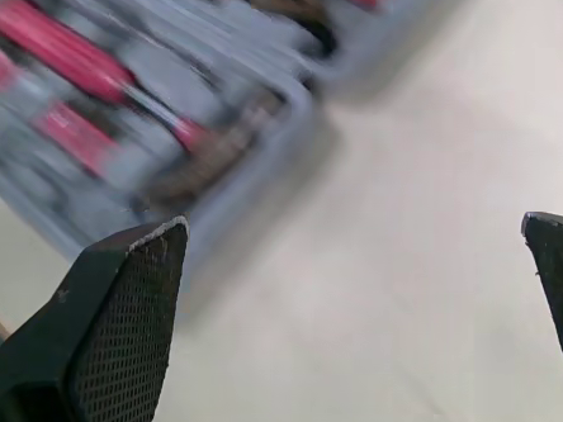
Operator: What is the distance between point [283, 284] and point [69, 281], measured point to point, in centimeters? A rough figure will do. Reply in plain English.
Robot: The 3D distance between point [283, 284] and point [69, 281] comes to 14 cm.
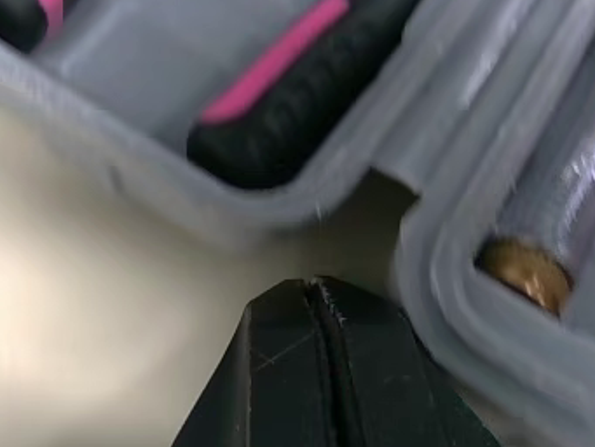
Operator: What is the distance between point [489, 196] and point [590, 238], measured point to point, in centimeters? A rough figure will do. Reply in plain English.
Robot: The 3D distance between point [489, 196] and point [590, 238] comes to 2 cm.
